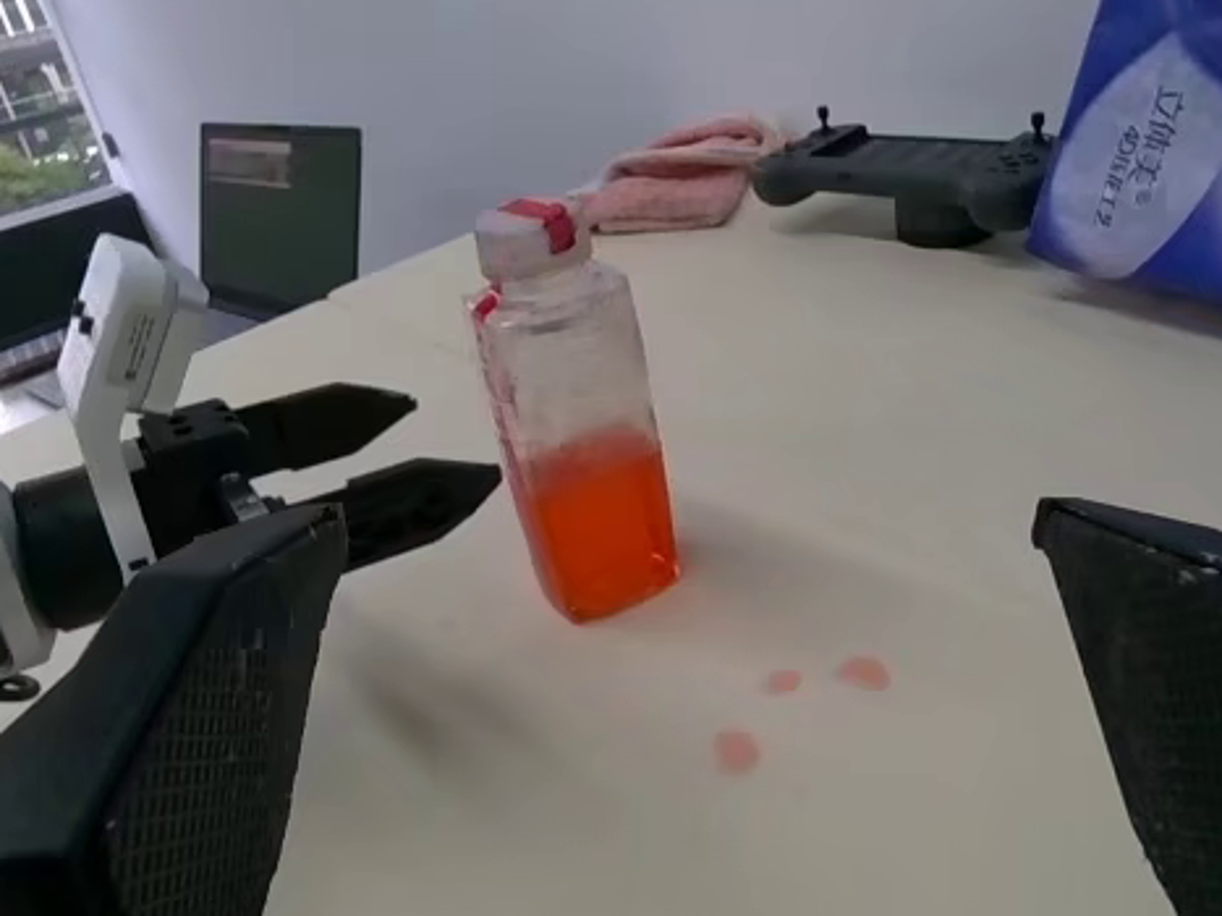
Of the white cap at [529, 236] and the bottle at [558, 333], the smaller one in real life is the white cap.
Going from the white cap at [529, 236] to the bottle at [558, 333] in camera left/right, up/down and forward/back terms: 9 mm right, 30 mm down and 11 mm forward.
